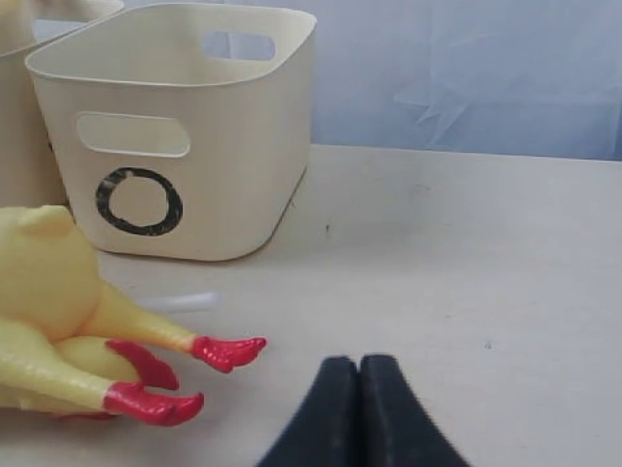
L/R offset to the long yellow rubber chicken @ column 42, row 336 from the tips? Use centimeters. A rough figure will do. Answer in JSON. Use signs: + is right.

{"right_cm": -15}

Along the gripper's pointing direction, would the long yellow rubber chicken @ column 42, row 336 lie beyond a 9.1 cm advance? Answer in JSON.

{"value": true}

